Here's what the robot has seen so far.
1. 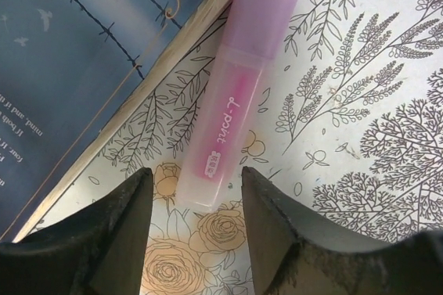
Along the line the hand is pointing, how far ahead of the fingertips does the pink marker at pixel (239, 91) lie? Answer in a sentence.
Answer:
The forward distance from the fingertips along the approach axis to the pink marker at pixel (239, 91) is 0.8 inches.
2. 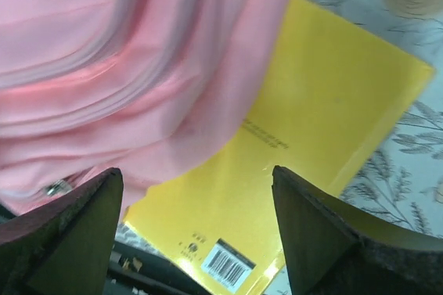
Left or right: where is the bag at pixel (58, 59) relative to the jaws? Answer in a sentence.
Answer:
The bag at pixel (58, 59) is positioned to the gripper's left.
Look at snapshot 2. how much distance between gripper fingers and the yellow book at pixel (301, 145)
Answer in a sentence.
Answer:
From the fingertips, the distance to the yellow book at pixel (301, 145) comes to 4.0 inches.
